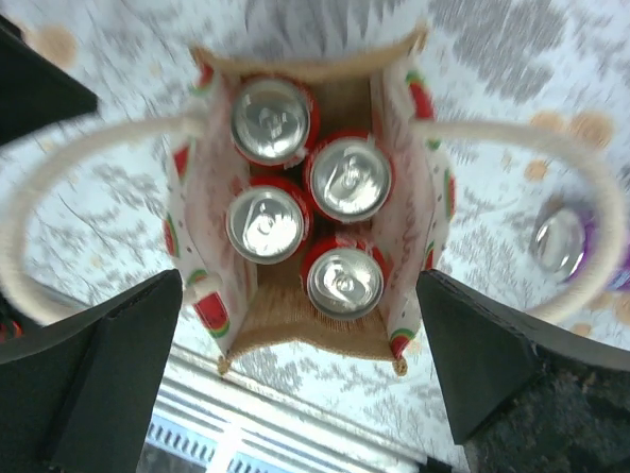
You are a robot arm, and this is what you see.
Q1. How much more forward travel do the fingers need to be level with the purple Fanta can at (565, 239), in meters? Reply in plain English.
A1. The forward offset of the purple Fanta can at (565, 239) from the gripper's fingertips along the gripper's axis is 0.135 meters.

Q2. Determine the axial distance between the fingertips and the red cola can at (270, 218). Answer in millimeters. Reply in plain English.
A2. The approach-axis offset between the TCP and the red cola can at (270, 218) is 106 millimeters.

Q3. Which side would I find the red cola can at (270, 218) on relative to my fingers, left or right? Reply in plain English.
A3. In the photo, the red cola can at (270, 218) is found to the left of the gripper.

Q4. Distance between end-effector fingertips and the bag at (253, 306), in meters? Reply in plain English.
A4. Measured from the fingertips, the bag at (253, 306) is 0.206 meters away.

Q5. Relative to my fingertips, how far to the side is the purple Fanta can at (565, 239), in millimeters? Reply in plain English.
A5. The side-to-side move that centers the gripper on the purple Fanta can at (565, 239) is 226 millimeters to the right.

